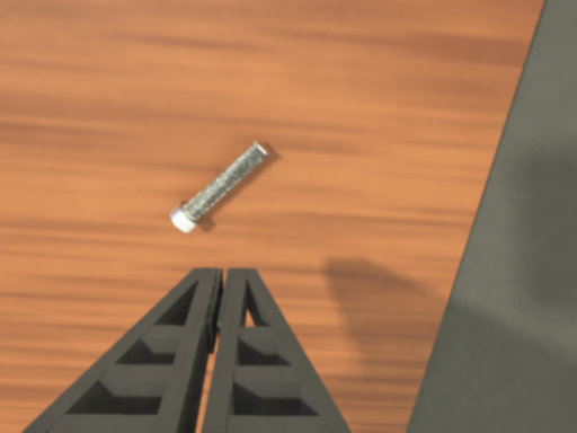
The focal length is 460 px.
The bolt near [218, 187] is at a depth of 114 mm.
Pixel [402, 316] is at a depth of 143 mm.
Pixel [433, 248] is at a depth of 131 mm.
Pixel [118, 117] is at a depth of 111 mm.
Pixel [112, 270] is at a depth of 133 mm.
